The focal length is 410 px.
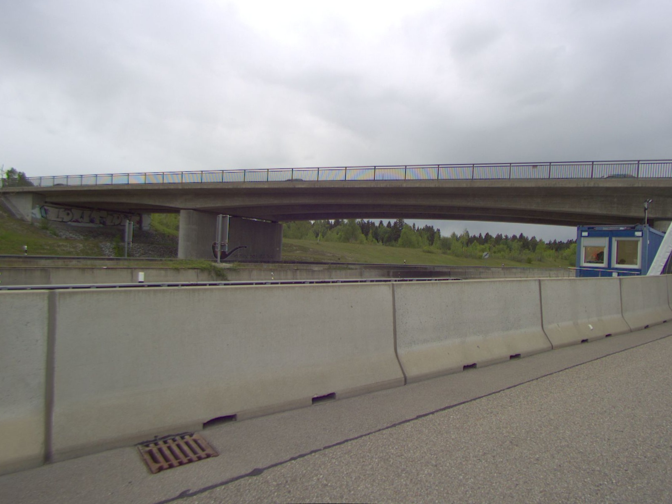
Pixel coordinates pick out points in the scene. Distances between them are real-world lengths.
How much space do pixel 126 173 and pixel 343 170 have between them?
25.1m

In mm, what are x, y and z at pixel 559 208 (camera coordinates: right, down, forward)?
(16092, -3043, 29922)

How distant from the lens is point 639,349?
7.18 metres

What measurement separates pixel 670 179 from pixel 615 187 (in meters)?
4.35

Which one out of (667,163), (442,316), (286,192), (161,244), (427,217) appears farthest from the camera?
(161,244)

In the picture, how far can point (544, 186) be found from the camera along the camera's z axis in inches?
1120

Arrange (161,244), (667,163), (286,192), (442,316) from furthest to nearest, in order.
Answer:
(161,244)
(286,192)
(667,163)
(442,316)

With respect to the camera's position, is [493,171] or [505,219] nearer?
[493,171]

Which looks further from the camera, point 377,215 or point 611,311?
point 377,215

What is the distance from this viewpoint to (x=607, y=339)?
804 cm

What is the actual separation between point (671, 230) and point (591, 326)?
24.0 feet

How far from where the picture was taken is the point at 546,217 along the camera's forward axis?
1384 inches

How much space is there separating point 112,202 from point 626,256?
5646 cm

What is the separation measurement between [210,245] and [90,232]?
20.0 meters

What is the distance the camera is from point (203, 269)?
23412 millimetres

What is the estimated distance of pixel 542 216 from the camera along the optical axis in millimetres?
34904

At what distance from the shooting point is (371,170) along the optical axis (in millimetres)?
33324

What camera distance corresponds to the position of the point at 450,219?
43119 mm

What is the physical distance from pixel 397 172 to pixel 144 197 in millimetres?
29166

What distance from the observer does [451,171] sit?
102ft

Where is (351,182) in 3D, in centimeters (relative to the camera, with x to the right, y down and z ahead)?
(124, -549, 3380)

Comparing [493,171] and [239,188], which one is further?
[239,188]

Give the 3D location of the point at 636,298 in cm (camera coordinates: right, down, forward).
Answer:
(716, 108, 991)
